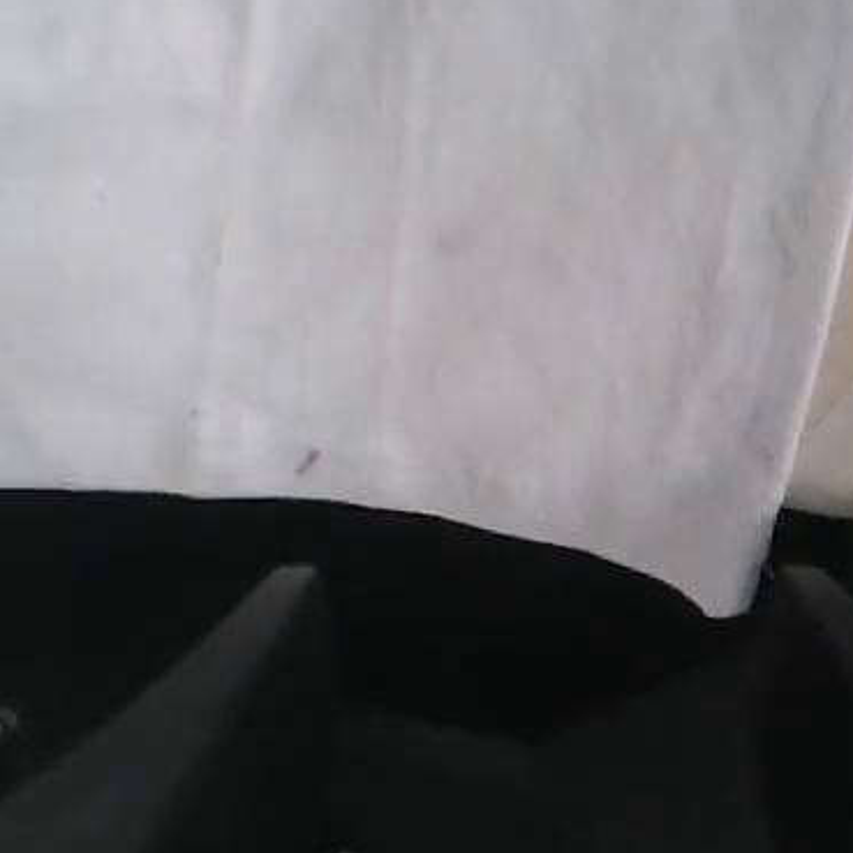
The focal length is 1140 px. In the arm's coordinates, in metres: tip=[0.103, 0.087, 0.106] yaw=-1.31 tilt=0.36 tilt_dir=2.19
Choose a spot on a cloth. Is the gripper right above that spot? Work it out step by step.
Cloth: pixel (391, 174)
Where the gripper would land: (733, 268)
Offset right in the picture: about -0.069 m
Offset up in the picture: about 0.009 m
Picture right, in the arm's axes = (cos(yaw), sin(yaw)) = (cos(-1.31), sin(-1.31)) = (0.258, -0.966)
Picture up, in the arm's axes = (-sin(yaw), cos(yaw)) = (0.966, 0.258)
Move = offset right * picture right + offset up * picture up = -0.069 * (0.258, -0.966) + 0.009 * (0.966, 0.258) = (-0.009, 0.069) m
New position = tip + move = (0.103, 0.087) + (-0.009, 0.069) = (0.094, 0.156) m
Distance to move = sqrt((-0.009)^2 + 0.069^2) = 0.070 m
Lined up (within 0.02 m)? 0.070 >= 0.02, so no
